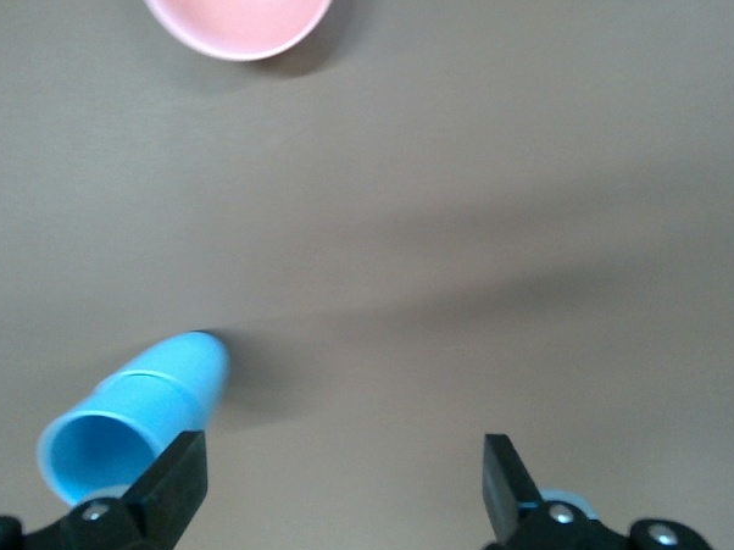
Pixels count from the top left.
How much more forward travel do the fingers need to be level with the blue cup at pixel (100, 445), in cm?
Roughly 14.5 cm.
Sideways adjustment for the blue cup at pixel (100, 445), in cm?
Left by 17.7 cm.
